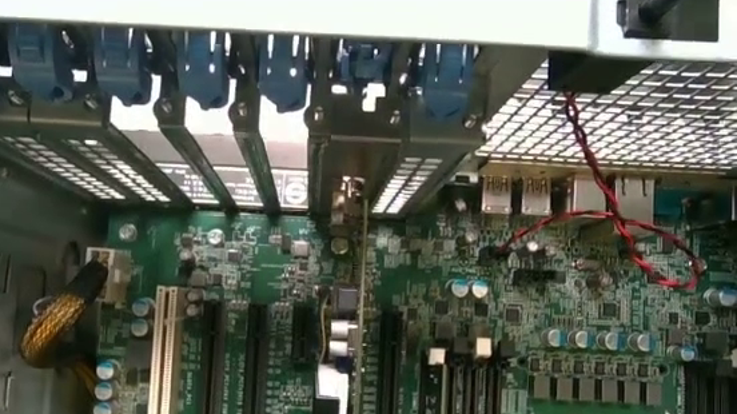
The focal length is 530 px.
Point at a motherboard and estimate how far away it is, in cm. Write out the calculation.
Location: (516, 395)
Endpoints: (100, 359), (690, 391)
Span in pixels = sqrt((690 - 100)**2 + (391 - 359)**2) = 591 px
Real span ~ 27.6 cm
Distance from the camera = focal length * real span / span in pixels = 530 * 27.6 / 591 = 24.8 cm
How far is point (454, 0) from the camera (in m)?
0.099
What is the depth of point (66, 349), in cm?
22.2
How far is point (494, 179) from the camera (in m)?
0.233
